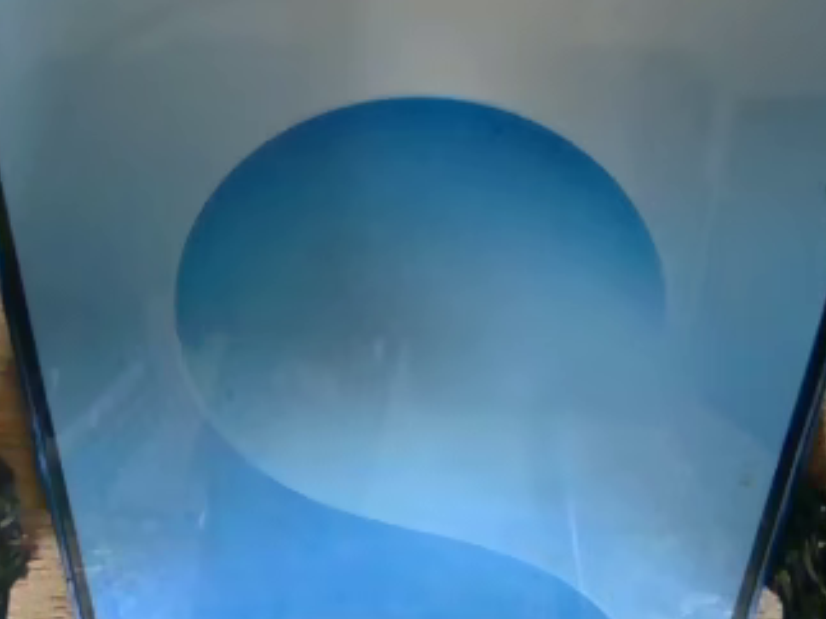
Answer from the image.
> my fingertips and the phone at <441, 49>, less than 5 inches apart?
Yes
